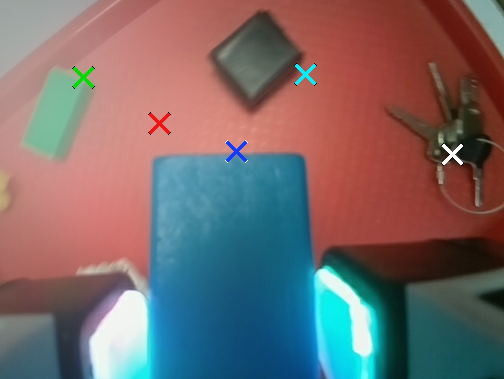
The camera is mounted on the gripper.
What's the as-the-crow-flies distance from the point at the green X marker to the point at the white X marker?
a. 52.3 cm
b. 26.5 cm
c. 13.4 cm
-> b.
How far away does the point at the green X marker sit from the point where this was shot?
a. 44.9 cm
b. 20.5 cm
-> b.
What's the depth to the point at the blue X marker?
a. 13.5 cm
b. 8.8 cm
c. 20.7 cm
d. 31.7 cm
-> c.
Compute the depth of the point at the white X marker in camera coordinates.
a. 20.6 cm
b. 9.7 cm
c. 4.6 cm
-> a.
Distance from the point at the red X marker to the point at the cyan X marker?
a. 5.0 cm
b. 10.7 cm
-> b.
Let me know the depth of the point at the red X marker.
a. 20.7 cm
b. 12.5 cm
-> a.
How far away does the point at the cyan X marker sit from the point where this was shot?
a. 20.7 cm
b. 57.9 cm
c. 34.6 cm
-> a.
